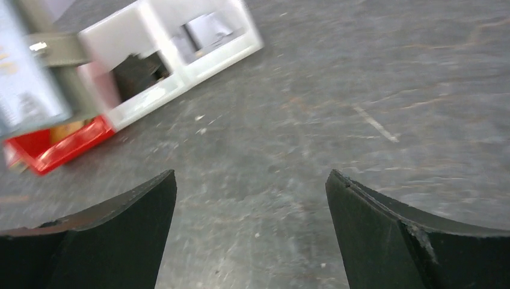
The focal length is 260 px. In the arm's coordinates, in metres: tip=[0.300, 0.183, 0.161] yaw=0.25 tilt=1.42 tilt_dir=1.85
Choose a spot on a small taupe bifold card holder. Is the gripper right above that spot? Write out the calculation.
Small taupe bifold card holder: pixel (47, 99)
Where the gripper would land: (283, 230)
Error right in the image: about -0.156 m
Error up in the image: about 0.069 m
Image right, in the arm's axes = (cos(yaw), sin(yaw)) = (cos(0.25), sin(0.25)) = (0.969, 0.247)
Image up, in the arm's axes = (-sin(yaw), cos(yaw)) = (-0.247, 0.969)
Move = error right * image right + error up * image up = -0.156 * (0.969, 0.247) + 0.069 * (-0.247, 0.969) = (-0.168, 0.028) m
Goal = tip + move = (0.300, 0.183) + (-0.168, 0.028) = (0.132, 0.211) m
Length of the move = sqrt((-0.168)^2 + 0.028^2) = 0.170 m
Lined up (within 0.02 m)? 0.170 >= 0.02, so no
